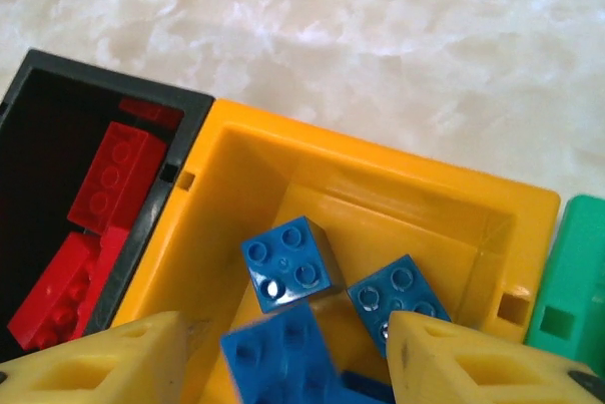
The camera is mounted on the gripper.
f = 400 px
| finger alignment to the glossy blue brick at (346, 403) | right by 0.8 inches; down by 2.4 inches |
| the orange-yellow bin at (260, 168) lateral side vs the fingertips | left |
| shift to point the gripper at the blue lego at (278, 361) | left by 0.1 inches; down by 1.8 inches |
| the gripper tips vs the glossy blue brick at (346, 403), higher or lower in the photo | higher |
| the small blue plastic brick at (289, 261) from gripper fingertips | 2.9 inches |
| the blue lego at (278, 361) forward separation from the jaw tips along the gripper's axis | 1.2 inches |
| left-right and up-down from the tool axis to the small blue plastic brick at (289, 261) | right by 0.1 inches; down by 1.2 inches |
